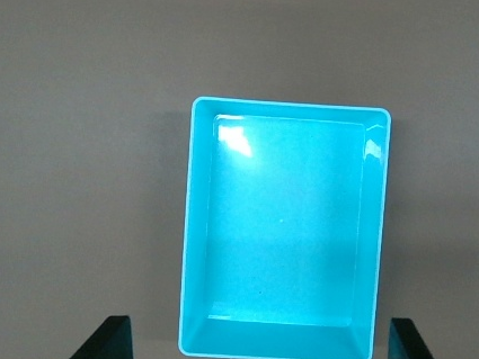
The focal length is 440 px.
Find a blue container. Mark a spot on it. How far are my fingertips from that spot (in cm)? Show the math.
Where the fingertips would meet: pixel (260, 343), depth: about 16.4 cm
Blue container: pixel (287, 178), depth: about 63.6 cm
Forward = object depth - fingertip depth = 63.6 - 16.4 = 47.2 cm
Right of the fingertips: about 1.1 cm
Down from the fingertips: about -6.2 cm
Straight-line distance = sqrt(forward^2 + right^2 + down^2) = sqrt(47.2^2 + 1.1^2 + (-6.2)^2) = 47.6 cm
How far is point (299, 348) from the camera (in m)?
0.573
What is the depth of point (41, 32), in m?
0.619
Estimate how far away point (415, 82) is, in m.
0.634
